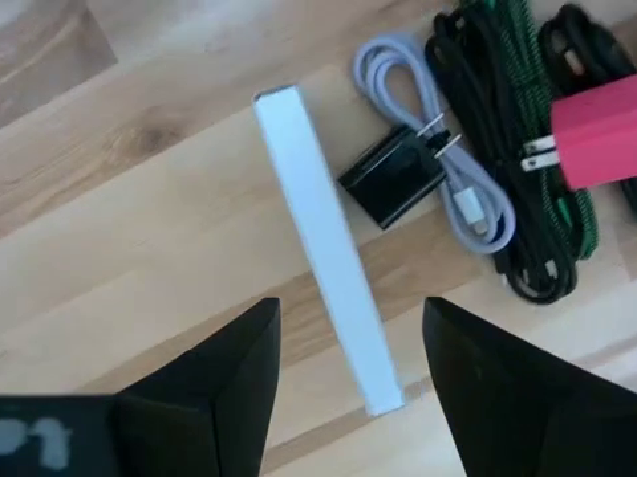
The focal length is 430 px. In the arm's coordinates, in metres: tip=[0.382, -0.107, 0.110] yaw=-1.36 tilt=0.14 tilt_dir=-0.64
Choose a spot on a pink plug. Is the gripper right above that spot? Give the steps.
Pink plug: at (613, 126)
Spot straight below the gripper: (338, 276)
Gap right in the picture: about 0.111 m
Gap up in the picture: about 0.048 m
Picture right, in the arm's axes = (cos(yaw), sin(yaw)) = (cos(-1.36), sin(-1.36)) = (0.209, -0.978)
Picture up, in the arm's axes = (-sin(yaw), cos(yaw)) = (0.978, 0.209)
Move = gap right * picture right + gap up * picture up = 0.111 * (0.209, -0.978) + 0.048 * (0.978, 0.209) = (0.070, -0.099) m
Goal = tip + move = (0.382, -0.107) + (0.070, -0.099) = (0.452, -0.206) m
Distance to move = sqrt(0.070^2 + (-0.099)^2) = 0.121 m
Lined up (within 0.02 m)? 0.121 >= 0.02, so no
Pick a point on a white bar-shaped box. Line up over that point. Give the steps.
White bar-shaped box: at (321, 239)
Spot straight below the gripper: (338, 276)
Gap right in the picture: about -0.005 m
Gap up in the picture: about 0.012 m
Picture right, in the arm's axes = (cos(yaw), sin(yaw)) = (cos(-1.36), sin(-1.36)) = (0.209, -0.978)
Picture up, in the arm's axes = (-sin(yaw), cos(yaw)) = (0.978, 0.209)
Move = gap right * picture right + gap up * picture up = -0.005 * (0.209, -0.978) + 0.012 * (0.978, 0.209) = (0.011, 0.007) m
Goal = tip + move = (0.382, -0.107) + (0.011, 0.007) = (0.393, -0.100) m
Distance to move = sqrt(0.011^2 + 0.007^2) = 0.013 m
Lined up before moving (within 0.02 m)? 0.013 < 0.02, so yes
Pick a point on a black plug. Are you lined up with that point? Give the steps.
Black plug: at (388, 179)
Spot straight below the gripper: (338, 276)
Gap right in the picture: about 0.030 m
Gap up in the picture: about 0.025 m
Picture right, in the arm's axes = (cos(yaw), sin(yaw)) = (cos(-1.36), sin(-1.36)) = (0.209, -0.978)
Picture up, in the arm's axes = (-sin(yaw), cos(yaw)) = (0.978, 0.209)
Move = gap right * picture right + gap up * picture up = 0.030 * (0.209, -0.978) + 0.025 * (0.978, 0.209) = (0.031, -0.024) m
Goal = tip + move = (0.382, -0.107) + (0.031, -0.024) = (0.413, -0.131) m
Distance to move = sqrt(0.031^2 + (-0.024)^2) = 0.039 m
Lined up (within 0.02 m)? 0.039 >= 0.02, so no
